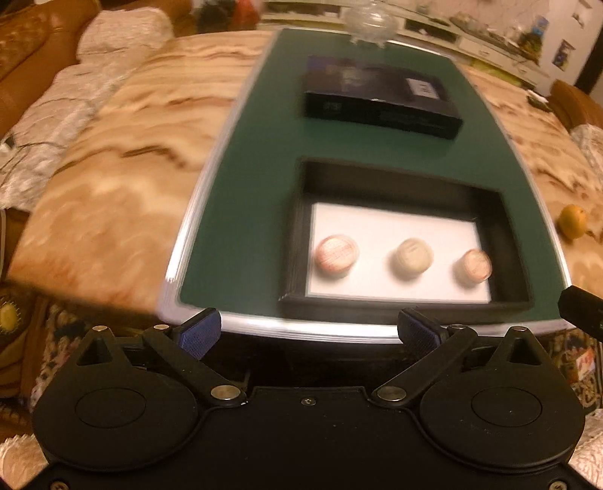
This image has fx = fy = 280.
The distance from the camera to the spot at pixel [485, 138] is 45.1 cm.
The distance from the camera to the spot at pixel [517, 108] is 60.4 cm.
The distance from the camera to the spot at pixel [201, 74] is 51.5 cm.
The distance from the camera to the spot at pixel [111, 382] is 5.5 cm.
The distance from the camera to the spot at pixel [363, 89] is 39.7 cm.
The distance from the camera to the spot at pixel [407, 118] is 40.6 cm.
